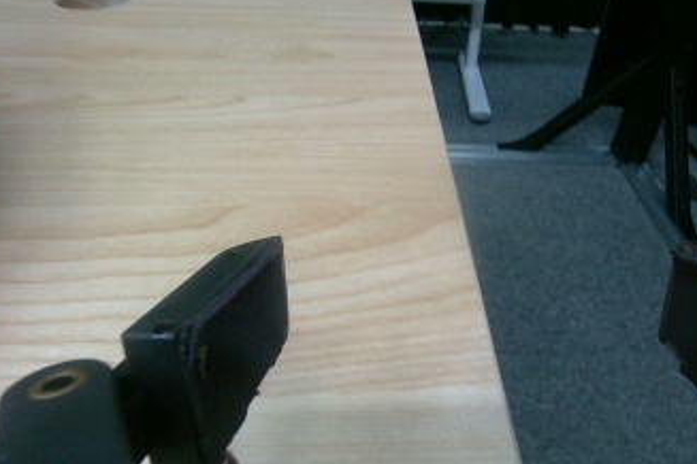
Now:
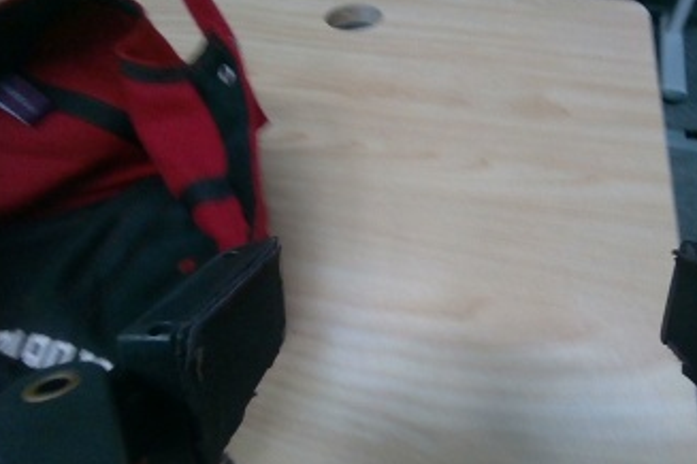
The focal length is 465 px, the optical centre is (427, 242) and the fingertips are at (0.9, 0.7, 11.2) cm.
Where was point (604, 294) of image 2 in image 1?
[371, 183]
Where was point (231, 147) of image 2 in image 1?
out of view
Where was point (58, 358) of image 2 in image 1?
out of view
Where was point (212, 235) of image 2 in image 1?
out of view
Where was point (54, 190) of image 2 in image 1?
out of view
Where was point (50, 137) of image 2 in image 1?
out of view
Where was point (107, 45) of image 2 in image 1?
out of view
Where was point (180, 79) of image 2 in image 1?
out of view
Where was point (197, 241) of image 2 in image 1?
out of view
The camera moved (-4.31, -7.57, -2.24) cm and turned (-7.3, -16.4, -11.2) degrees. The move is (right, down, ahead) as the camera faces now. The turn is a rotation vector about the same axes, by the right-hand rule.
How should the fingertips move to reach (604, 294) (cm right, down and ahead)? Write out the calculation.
In image 1: (371, 183)
Lens distortion: small
Without the rotation = (371, 183) rotated by (7.3, 16.4, 11.2) degrees = (524, 124)
Disparity in y = 124 - 294 = -170 px
Pixels from centre = 124 - 242 = -118 px
Depth = (focal length * move down - pixels from centre * move ahead) / disparity = (465 * (-7.57) - (-118) * (-2.24)) / (-170) = (-3520.05 - 264.32) / (-170) = -3784.37 / (-170) = 22.3 cm
Right of the camera = (x - centre x) * depth / focal length = (604 - 427) * 22.3 / 465 = 8.5 cm
Down from the camera = (y - centre y) * depth / focal length = (294 - 242) * 22.3 / 465 = 2.5 cm
From the fingertips = (right, down, depth) - fingertips = (8.5, 2.5, 22.3) - (0.9, 0.7, 11.2) = (7.6, 1.8, 11.1) cm
Between the fingers? no
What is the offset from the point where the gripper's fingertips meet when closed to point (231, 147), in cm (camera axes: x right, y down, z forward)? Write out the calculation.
In image 1: out of view, so can't triangulate
Depth ≈ 21.4 cm
Right of the camera = (x - centre x) * depth / focal length = (231 - 427) * 21.4 / 465 = -9.0 cm
Down from the camera = (y - centre y) * depth / focal length = (147 - 242) * 21.4 / 465 = -4.4 cm
From the fingertips = (right, down, depth) - fingertips = (-9.0, -4.4, 21.4) - (0.9, 0.7, 11.2) = (-9.9, -5.1, 10.2) cm
Between the fingers? no
